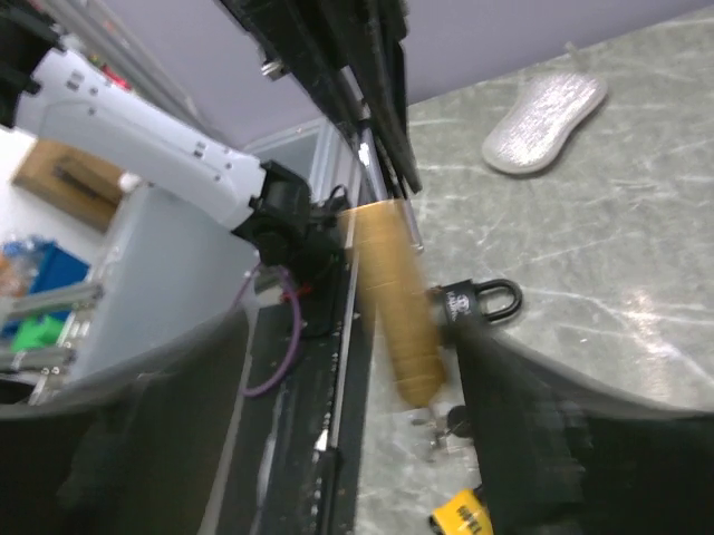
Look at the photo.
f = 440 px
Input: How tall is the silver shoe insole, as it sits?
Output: The silver shoe insole stands 0.7 inches high.
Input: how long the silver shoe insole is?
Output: The length of the silver shoe insole is about 5.8 inches.
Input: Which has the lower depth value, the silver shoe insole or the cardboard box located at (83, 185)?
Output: Of the silver shoe insole and the cardboard box located at (83, 185), the camera is closer to the silver shoe insole.
